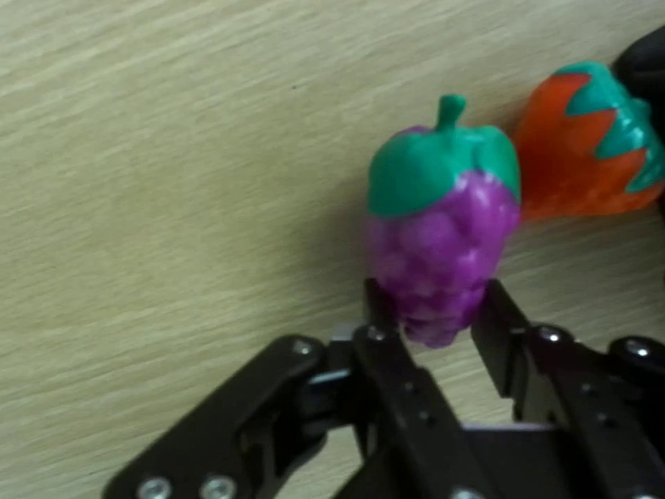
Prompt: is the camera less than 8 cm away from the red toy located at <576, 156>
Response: no

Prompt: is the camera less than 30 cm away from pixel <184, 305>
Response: yes

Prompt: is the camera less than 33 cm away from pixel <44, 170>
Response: yes

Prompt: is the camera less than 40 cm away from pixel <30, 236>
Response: yes

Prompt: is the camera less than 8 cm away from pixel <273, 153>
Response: no

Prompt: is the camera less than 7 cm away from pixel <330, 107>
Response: no

